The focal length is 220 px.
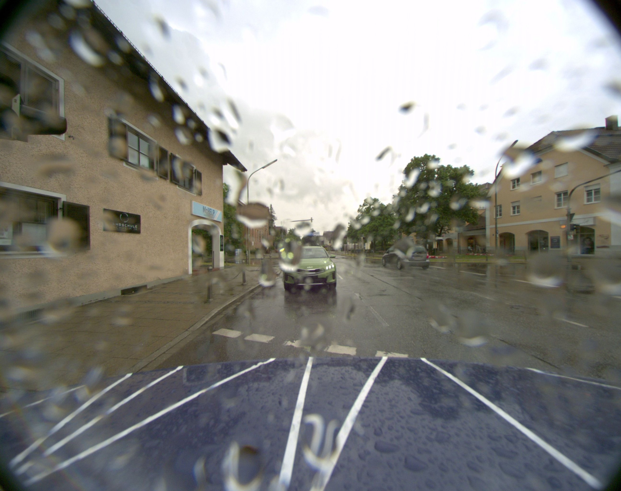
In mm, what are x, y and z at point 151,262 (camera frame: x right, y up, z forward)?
(-5649, -521, 7696)

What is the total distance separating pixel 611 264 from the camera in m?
16.2

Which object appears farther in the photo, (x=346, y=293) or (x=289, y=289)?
(x=346, y=293)

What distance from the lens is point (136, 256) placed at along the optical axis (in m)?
7.05

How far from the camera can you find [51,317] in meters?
4.77

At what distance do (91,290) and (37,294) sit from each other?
1149mm

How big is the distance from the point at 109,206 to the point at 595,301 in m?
33.8

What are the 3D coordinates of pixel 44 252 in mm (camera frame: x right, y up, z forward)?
(-6021, -95, 4913)

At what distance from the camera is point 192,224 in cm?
1013

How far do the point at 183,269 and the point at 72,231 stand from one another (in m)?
4.49

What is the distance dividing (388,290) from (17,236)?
9.40 metres

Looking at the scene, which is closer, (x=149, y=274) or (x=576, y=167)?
(x=149, y=274)

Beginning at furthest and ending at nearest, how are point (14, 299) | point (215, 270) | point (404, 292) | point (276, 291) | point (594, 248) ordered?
point (594, 248), point (215, 270), point (276, 291), point (404, 292), point (14, 299)

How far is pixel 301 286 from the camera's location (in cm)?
686

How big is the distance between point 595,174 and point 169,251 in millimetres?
33106

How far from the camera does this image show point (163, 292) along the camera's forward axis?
743 centimetres

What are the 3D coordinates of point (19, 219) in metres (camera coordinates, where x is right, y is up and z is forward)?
(-7.68, 0.73, 5.74)

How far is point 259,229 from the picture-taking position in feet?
188

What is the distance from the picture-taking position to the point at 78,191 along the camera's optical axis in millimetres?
5367

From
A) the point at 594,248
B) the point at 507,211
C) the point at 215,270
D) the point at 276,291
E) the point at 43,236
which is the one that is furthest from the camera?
the point at 507,211

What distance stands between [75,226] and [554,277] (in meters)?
35.3

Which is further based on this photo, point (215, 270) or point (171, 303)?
point (215, 270)

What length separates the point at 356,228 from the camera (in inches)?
2531
